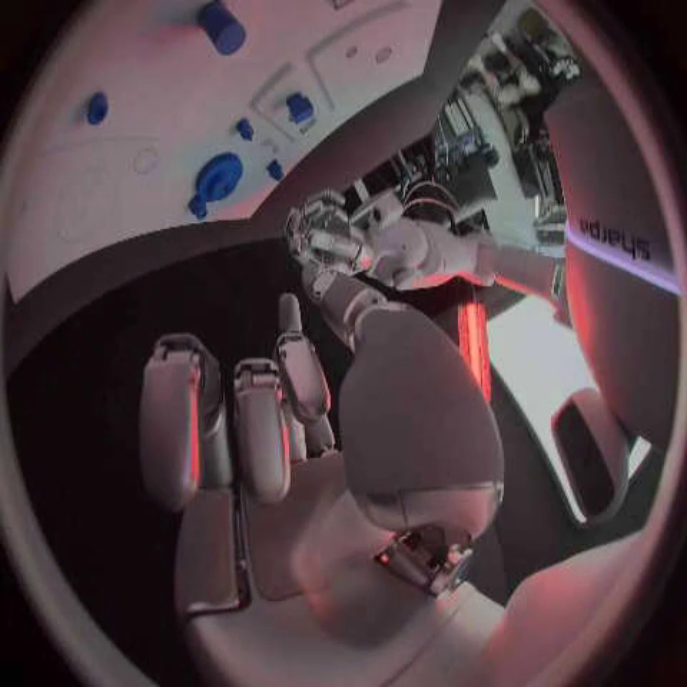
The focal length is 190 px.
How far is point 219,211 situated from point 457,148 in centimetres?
155.8

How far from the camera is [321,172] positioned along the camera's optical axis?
391 millimetres

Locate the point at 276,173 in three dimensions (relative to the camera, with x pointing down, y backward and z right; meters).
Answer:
(-0.208, -0.246, -0.095)

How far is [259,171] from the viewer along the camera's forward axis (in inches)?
9.25

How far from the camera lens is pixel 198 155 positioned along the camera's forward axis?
0.431ft

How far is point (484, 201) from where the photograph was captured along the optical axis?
1012 mm

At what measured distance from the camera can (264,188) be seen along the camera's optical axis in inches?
11.24

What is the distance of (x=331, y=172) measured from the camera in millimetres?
420

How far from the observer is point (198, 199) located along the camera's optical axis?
0.18m

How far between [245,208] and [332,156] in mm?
208

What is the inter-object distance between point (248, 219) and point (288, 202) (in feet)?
0.38

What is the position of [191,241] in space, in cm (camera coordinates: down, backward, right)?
(-14.0, -26.0, -25.5)

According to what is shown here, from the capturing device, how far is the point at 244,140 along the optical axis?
0.16m

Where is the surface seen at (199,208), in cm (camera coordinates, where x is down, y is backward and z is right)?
(-13.6, -18.5, -17.6)

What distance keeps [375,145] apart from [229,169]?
39.8 cm

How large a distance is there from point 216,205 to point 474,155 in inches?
62.71

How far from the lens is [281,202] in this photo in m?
0.40
